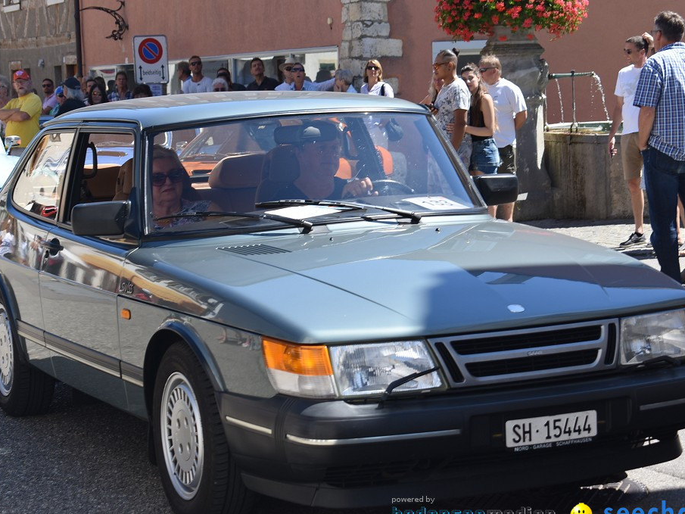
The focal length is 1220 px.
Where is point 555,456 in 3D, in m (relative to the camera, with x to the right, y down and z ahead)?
(0.71, 0.66, 4.05)

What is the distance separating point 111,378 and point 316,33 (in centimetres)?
1577

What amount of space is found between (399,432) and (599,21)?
56.6ft

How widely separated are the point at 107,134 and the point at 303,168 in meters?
1.08

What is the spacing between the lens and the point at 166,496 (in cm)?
480

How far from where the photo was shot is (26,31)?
3445 centimetres

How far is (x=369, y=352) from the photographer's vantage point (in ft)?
12.7

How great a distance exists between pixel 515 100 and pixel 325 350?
27.9 feet

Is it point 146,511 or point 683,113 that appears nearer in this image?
point 146,511

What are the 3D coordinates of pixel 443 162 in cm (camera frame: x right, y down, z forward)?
(47, -44, 569)

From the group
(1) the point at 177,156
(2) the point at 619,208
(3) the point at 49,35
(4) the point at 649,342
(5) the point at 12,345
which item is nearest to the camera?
(4) the point at 649,342

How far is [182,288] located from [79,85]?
67.0 ft

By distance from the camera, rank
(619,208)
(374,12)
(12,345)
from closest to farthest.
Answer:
(12,345) < (619,208) < (374,12)

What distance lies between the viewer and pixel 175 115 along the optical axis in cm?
546

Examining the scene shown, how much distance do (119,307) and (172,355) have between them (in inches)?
23.1

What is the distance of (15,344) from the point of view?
6.34 meters

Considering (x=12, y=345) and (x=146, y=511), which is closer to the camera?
(x=146, y=511)

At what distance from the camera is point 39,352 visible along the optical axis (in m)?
6.03

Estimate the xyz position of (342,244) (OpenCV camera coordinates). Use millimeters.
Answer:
(0, -51, 4856)

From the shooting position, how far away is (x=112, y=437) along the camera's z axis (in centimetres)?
598

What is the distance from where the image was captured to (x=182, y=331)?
173 inches

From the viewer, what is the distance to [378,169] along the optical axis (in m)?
5.46
